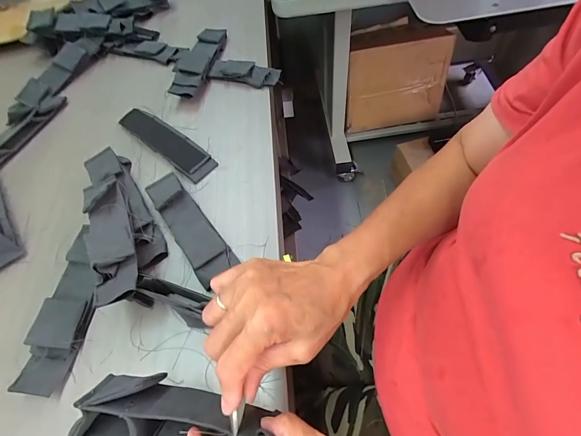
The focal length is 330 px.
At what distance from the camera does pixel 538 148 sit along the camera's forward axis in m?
0.201

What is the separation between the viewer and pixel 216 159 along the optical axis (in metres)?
0.488

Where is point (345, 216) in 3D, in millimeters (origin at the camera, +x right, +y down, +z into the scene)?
(206, -7, 1210)

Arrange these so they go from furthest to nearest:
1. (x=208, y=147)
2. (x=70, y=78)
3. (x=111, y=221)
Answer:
(x=70, y=78), (x=208, y=147), (x=111, y=221)

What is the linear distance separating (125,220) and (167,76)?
0.376m

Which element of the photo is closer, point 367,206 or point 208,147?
point 208,147

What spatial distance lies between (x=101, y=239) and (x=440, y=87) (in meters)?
1.207

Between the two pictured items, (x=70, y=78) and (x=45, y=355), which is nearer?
(x=45, y=355)

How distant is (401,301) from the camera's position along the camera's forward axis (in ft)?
1.118

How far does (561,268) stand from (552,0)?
46.6 centimetres

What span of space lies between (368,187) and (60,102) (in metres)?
1.010

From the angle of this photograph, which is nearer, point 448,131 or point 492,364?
point 492,364

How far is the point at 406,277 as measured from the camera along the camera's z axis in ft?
1.125

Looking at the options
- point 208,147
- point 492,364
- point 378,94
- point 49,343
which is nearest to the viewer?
point 492,364

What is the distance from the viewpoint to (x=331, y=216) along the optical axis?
117.4cm

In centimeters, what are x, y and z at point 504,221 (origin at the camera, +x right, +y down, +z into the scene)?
(13.8, 0.2, 21.0)

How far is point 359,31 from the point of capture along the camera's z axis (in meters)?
1.067

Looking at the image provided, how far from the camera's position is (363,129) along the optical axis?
126.8cm

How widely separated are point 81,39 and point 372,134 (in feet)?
3.216

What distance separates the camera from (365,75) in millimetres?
1083

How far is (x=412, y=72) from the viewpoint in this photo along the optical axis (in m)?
1.109

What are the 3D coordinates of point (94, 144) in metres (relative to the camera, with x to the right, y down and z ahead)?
(-0.321, -0.120, 0.533)

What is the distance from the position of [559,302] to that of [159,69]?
0.705 m
